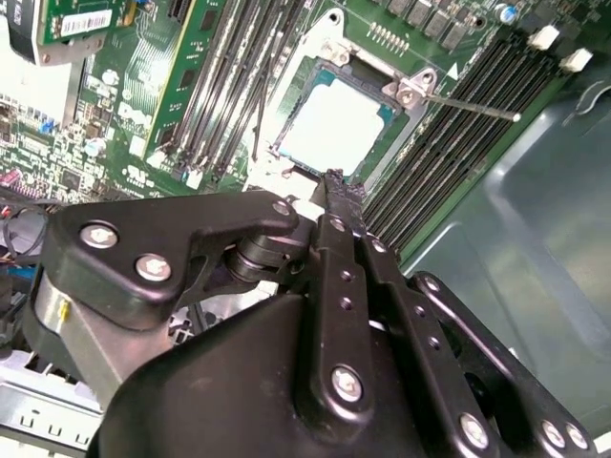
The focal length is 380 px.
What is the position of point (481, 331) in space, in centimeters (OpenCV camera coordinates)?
(5.0, 2.9, 10.6)

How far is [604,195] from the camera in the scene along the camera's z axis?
0.149 meters

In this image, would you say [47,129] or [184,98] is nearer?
[184,98]

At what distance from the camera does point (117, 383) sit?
0.060m

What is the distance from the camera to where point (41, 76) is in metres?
0.200

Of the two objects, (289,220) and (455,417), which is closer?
(455,417)

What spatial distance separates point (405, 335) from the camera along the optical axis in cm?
8.5

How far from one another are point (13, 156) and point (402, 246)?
25.6 cm

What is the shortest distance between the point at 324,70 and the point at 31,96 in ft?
0.532

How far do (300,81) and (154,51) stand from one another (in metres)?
0.078

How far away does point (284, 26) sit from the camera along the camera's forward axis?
184mm

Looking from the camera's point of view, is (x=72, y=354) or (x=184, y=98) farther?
(x=184, y=98)

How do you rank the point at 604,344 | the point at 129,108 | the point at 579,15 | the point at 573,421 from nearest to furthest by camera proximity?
the point at 573,421, the point at 604,344, the point at 579,15, the point at 129,108

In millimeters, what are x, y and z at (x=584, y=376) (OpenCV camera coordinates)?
(93, 50, 124)

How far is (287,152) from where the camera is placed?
215 millimetres

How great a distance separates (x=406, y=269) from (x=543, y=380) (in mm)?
125

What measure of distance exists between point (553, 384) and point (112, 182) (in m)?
0.253

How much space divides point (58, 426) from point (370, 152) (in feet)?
0.911

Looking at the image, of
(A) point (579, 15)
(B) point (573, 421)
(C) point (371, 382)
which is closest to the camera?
(C) point (371, 382)

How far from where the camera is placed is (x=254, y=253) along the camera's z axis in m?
0.108

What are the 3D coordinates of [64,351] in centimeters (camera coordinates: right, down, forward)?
(-4.9, 2.5, 7.6)

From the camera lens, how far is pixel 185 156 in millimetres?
220

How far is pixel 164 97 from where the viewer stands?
0.178m
